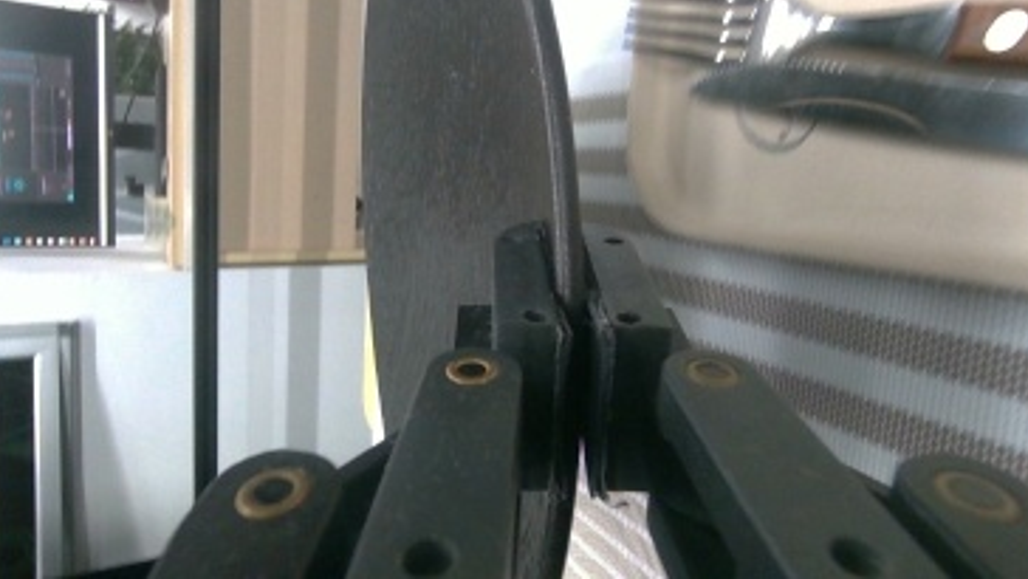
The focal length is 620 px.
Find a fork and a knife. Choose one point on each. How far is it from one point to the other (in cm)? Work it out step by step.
Fork: pixel (713, 26), depth ≈ 20.8 cm
Knife: pixel (1020, 117), depth ≈ 13.4 cm
Difference in the image plane ≈ 6.2 cm
Depth difference = 20.8 − 13.4 = 7.4 cm
Distance = √(difference in the image plane² + depth difference²) = √(6.2² + 7.4²) = 9.7 cm
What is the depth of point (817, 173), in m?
0.176
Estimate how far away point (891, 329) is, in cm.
16.2
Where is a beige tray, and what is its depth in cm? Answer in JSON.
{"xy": [865, 201], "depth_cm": 16.4}
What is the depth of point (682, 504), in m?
0.072
